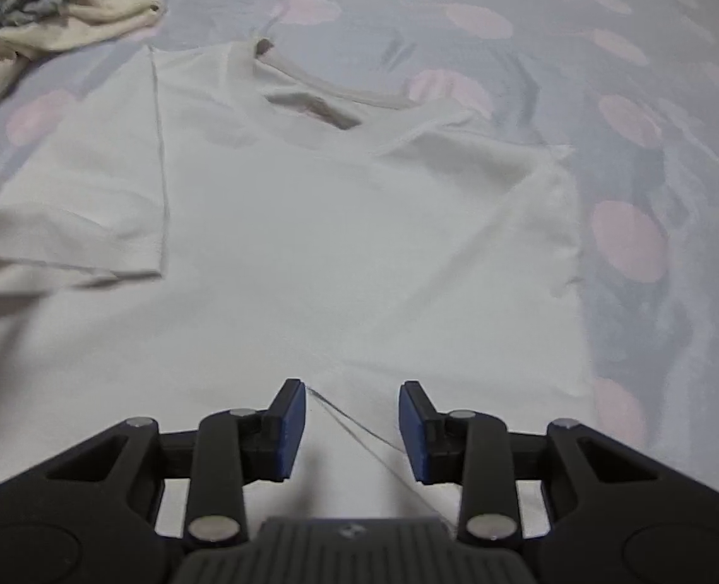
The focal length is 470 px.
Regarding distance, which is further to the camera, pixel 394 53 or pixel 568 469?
pixel 394 53

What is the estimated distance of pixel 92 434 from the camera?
0.21 meters

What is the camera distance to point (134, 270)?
252 mm

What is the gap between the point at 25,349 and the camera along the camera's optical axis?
0.743ft

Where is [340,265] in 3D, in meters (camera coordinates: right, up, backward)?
(-0.011, 0.015, -0.264)

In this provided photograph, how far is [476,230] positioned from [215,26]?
0.32 metres

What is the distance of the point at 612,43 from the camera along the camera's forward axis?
0.43 metres

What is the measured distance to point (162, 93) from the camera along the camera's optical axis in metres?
0.33

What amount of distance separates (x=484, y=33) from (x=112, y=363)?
43.0cm

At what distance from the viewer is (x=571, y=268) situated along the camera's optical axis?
0.873ft

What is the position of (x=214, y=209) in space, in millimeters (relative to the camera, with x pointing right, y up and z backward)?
(-89, 50, -276)

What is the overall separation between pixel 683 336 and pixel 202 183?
33.6 centimetres

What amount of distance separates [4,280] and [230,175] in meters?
0.17

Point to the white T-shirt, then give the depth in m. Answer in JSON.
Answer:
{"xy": [350, 246], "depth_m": 0.271}

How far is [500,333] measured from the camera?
25.6 cm

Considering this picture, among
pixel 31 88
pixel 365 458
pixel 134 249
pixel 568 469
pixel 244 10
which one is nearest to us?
pixel 568 469

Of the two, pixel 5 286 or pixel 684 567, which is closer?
pixel 684 567

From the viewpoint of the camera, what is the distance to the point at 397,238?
0.28m
